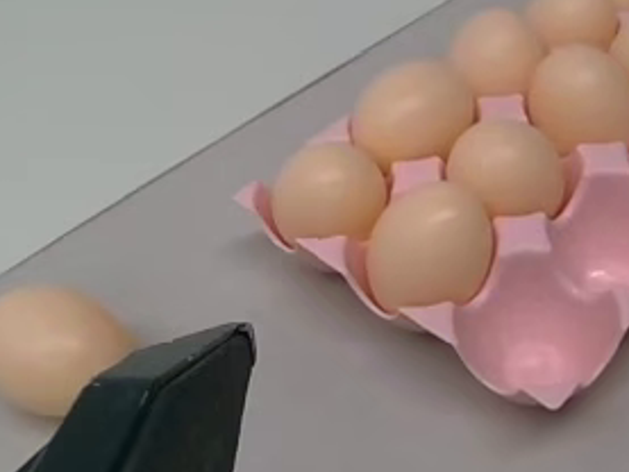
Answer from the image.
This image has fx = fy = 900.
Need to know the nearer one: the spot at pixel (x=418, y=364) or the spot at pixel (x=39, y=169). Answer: the spot at pixel (x=418, y=364)
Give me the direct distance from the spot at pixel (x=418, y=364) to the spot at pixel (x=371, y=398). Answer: 0.020 m
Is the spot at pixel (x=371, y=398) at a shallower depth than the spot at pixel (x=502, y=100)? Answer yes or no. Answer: yes
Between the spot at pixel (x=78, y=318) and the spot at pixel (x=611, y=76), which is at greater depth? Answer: the spot at pixel (x=611, y=76)
